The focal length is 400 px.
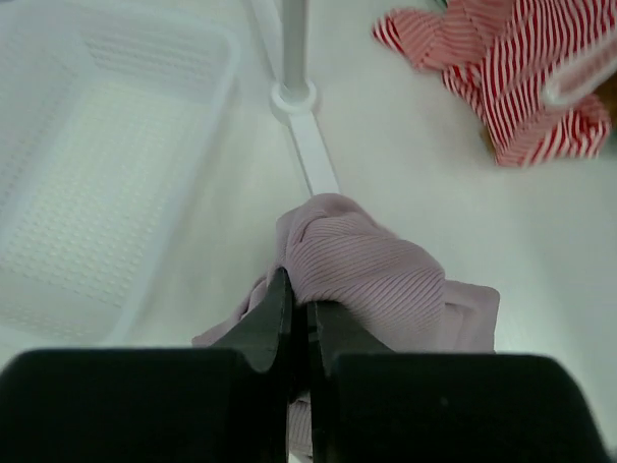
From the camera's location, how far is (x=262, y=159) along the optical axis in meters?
0.476

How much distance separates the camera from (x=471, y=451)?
0.030 m

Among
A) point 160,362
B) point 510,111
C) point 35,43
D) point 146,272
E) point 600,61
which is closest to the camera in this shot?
point 160,362

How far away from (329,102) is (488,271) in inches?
10.85

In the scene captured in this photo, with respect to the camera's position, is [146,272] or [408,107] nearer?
[146,272]

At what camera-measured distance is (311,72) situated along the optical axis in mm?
513

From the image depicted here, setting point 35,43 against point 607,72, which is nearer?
point 607,72

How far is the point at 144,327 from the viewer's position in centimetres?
41.8

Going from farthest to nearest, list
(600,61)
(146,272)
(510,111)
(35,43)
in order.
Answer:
(35,43)
(510,111)
(146,272)
(600,61)

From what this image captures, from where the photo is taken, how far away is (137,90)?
1.642ft

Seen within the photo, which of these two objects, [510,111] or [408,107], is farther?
[408,107]

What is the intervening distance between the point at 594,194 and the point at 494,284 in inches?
6.58

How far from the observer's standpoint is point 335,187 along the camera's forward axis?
1.459ft

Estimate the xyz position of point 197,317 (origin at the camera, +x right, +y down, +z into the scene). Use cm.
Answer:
(-11.8, 9.2, 42.0)

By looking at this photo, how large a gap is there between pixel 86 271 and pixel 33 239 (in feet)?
0.252

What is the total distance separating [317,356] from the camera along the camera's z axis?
0.075 metres

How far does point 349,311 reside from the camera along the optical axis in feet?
0.359

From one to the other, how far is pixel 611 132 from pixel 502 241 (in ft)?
0.644

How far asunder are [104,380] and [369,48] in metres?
0.562

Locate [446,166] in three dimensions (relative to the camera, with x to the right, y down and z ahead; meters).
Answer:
(0.164, -0.077, 0.469)

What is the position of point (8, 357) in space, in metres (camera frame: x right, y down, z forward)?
(-0.313, 0.132, 0.411)

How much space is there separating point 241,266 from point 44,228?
23.2 centimetres

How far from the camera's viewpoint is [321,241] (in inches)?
4.99
